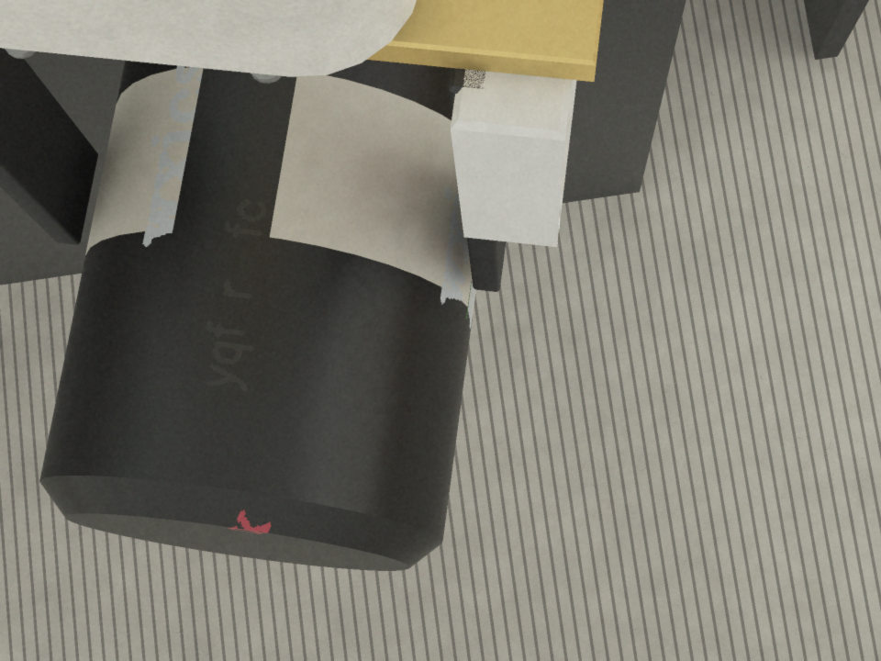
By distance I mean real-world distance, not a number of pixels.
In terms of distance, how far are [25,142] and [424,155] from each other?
75 millimetres

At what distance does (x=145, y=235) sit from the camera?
0.27 meters

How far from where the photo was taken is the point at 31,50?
19.1 cm

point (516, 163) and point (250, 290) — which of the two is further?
point (250, 290)

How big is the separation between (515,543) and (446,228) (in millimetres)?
927

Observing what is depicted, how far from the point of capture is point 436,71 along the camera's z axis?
28.0 centimetres

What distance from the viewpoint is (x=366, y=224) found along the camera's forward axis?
10.45 inches

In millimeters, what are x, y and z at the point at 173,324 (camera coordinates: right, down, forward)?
(-49, -1, 258)

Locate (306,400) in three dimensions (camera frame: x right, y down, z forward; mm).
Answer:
(-24, 13, 255)

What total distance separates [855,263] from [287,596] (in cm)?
55.8

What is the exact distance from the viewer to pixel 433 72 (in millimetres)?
279

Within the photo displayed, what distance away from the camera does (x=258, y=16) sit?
0.17 meters

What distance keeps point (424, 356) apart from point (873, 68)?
1059 millimetres

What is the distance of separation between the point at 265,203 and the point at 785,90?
1045mm

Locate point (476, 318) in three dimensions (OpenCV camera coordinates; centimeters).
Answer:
(3.1, -1.1, 121.9)

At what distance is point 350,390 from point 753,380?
38.40 inches

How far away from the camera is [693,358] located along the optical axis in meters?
1.20

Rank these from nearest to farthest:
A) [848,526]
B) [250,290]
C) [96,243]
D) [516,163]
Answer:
[516,163], [250,290], [96,243], [848,526]

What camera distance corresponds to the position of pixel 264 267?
25.8 centimetres

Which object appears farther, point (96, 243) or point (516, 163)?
point (96, 243)

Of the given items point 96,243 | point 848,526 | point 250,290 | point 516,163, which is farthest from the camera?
point 848,526

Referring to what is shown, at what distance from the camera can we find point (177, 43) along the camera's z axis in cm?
17.7
